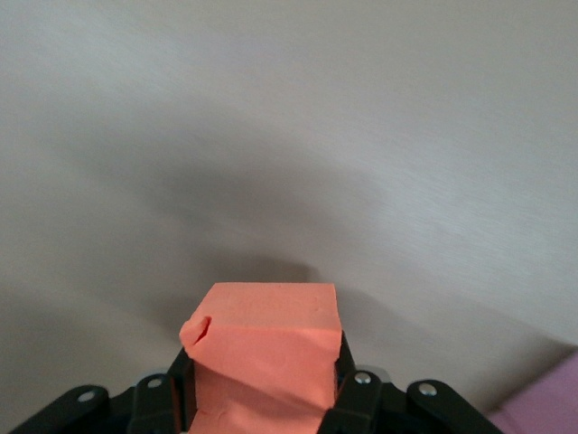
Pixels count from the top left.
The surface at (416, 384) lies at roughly eleven centimetres from the camera.
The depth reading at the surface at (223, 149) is twenty-one centimetres.
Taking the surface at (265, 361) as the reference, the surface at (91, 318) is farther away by ten centimetres.
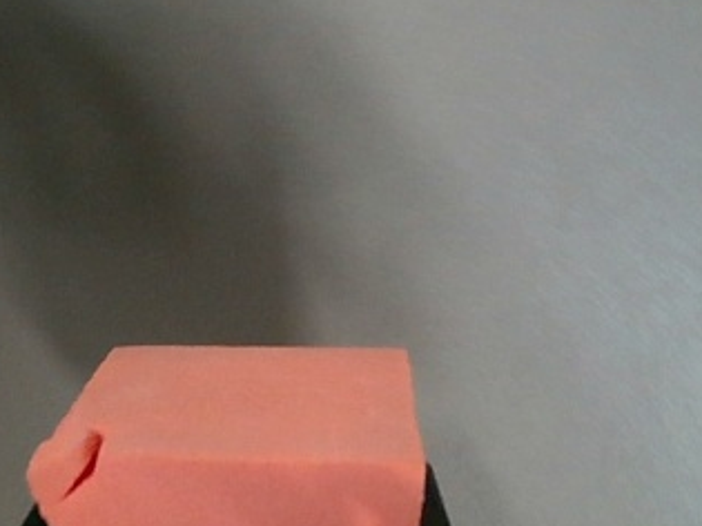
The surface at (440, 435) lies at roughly twenty-six centimetres from the camera.
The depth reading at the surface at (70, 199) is twenty-six centimetres.
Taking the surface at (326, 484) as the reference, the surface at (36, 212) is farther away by thirteen centimetres.
